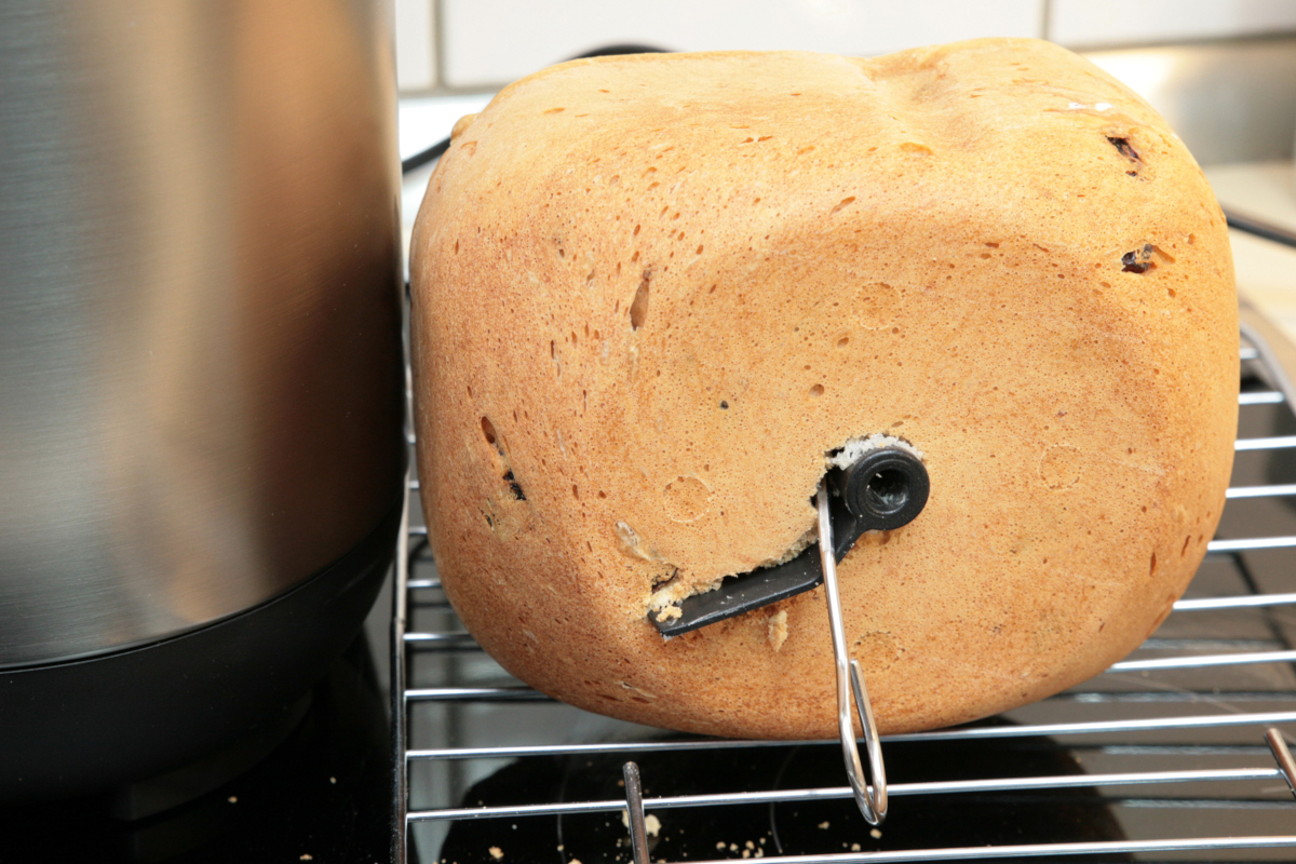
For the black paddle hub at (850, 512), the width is 1.9 centimetres.
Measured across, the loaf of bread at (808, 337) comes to 18.1 centimetres.
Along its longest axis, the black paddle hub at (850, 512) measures 6.7 centimetres.
